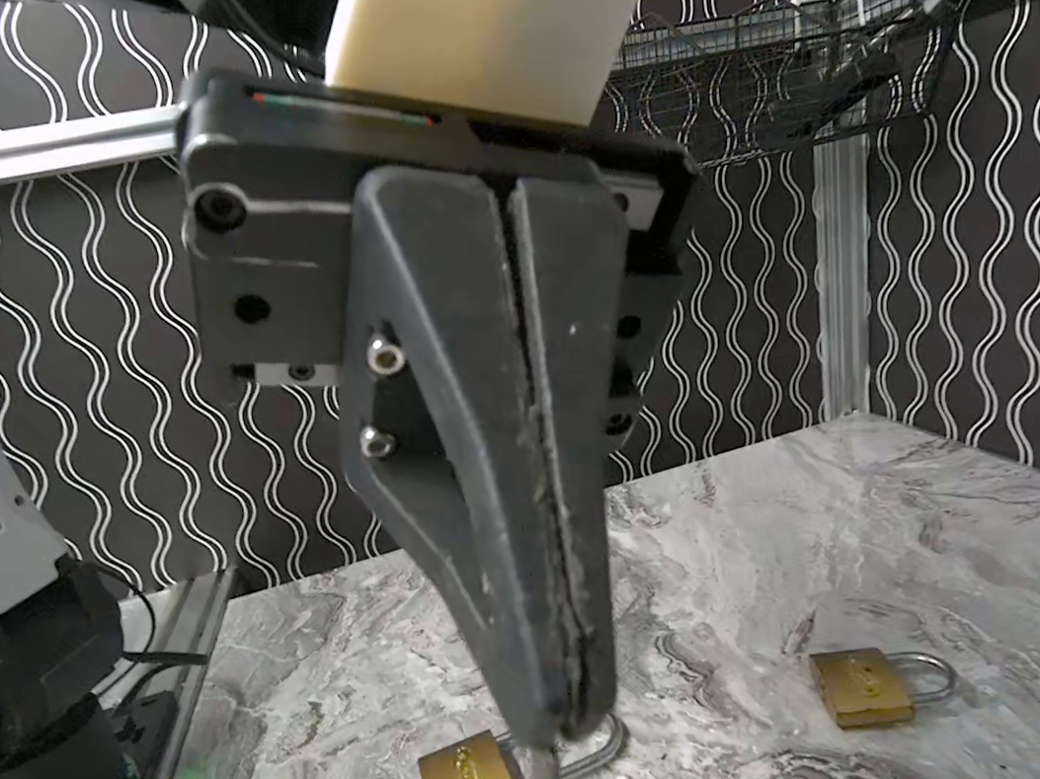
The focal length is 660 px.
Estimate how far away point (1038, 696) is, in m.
0.36
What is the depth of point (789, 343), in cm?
79.7
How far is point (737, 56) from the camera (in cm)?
66.4
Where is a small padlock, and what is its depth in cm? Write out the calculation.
Position in the image: (866, 692)
Endpoints: (881, 651), (889, 724)
Apparent span = sqrt((889 - 881)^2 + (724 - 651)^2) = 73 px
Real span ≈ 3.9 cm
Depth = focal length * real span / apparent span = 660 * 3.9 / 73 = 35.3 cm
